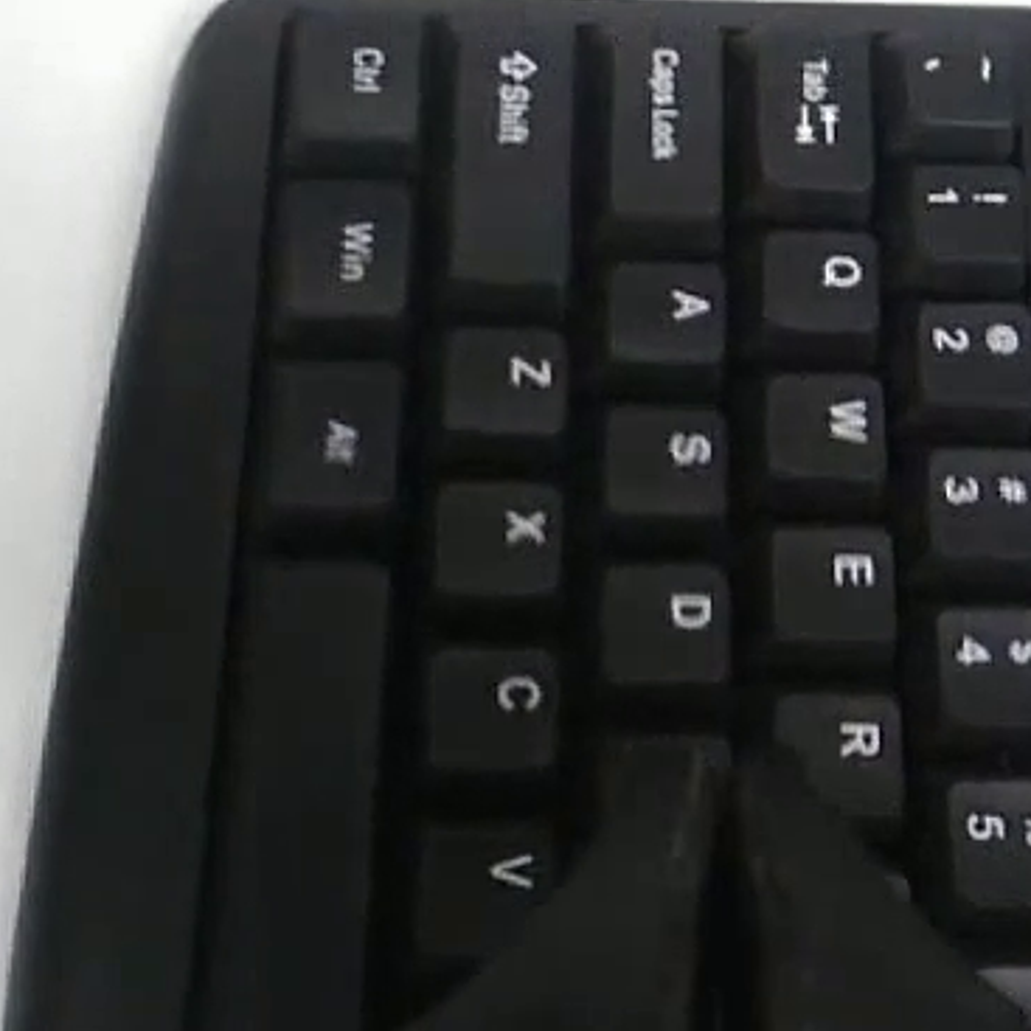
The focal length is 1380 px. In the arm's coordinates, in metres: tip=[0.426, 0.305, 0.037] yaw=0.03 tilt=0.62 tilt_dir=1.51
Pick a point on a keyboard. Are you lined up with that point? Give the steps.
Keyboard: at (509, 338)
Going straight down, the gripper lands at: (693, 914)
Offset right in the picture: about -0.023 m
Offset up in the picture: about 0.066 m
Picture right, in the arm's axes = (cos(yaw), sin(yaw)) = (cos(0.03), sin(0.03)) = (1.000, 0.030)
Picture up, in the arm's axes = (-sin(yaw), cos(yaw)) = (-0.030, 1.000)
Move = offset right * picture right + offset up * picture up = -0.023 * (1.000, 0.030) + 0.066 * (-0.030, 1.000) = (-0.025, 0.065) m
New position = tip + move = (0.426, 0.305) + (-0.025, 0.065) = (0.401, 0.370) m
Length of the move = sqrt((-0.025)^2 + 0.065^2) = 0.070 m
Lined up (within 0.02 m)? 0.070 >= 0.02, so no
